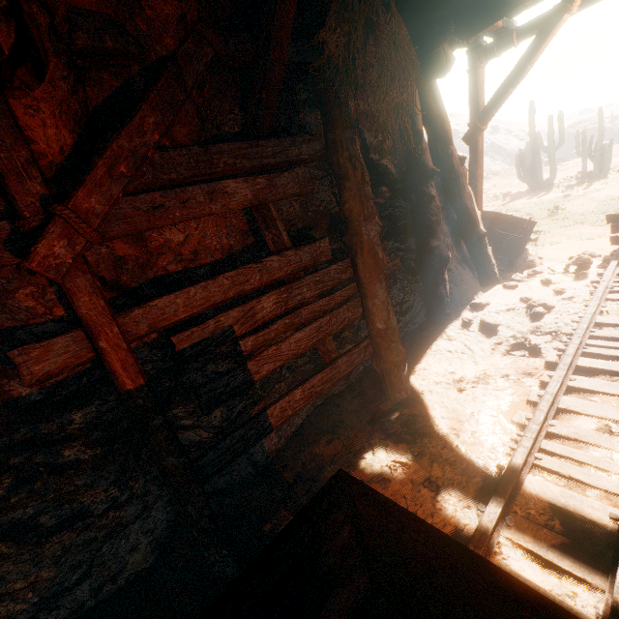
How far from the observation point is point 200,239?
108 inches

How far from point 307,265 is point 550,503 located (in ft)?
9.18

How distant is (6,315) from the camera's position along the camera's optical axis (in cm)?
201

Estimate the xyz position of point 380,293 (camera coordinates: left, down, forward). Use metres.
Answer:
(-0.80, -0.18, 3.50)

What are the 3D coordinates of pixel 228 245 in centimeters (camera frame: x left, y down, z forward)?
(78, -62, 298)

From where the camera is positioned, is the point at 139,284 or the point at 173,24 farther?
the point at 139,284

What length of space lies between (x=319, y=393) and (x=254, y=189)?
2.14m

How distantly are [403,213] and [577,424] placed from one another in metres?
3.40

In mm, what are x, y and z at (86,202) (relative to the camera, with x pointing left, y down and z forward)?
(1214, -582, 1686)

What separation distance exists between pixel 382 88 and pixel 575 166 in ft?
112

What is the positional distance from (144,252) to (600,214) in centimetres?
1470

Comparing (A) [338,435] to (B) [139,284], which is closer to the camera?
(B) [139,284]

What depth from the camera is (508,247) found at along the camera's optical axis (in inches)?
277

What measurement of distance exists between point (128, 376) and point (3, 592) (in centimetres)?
227

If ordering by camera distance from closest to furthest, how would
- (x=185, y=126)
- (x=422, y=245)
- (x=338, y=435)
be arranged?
(x=185, y=126)
(x=338, y=435)
(x=422, y=245)

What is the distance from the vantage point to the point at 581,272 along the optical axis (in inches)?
241

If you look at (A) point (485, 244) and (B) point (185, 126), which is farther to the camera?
(A) point (485, 244)

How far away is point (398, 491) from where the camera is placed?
276 centimetres

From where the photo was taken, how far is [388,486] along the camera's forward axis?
2.83 metres

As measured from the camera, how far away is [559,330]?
439cm

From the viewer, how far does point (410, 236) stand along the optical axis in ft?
16.5

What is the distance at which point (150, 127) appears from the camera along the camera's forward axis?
1.86 m

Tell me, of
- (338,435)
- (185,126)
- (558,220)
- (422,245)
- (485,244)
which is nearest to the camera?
(185,126)
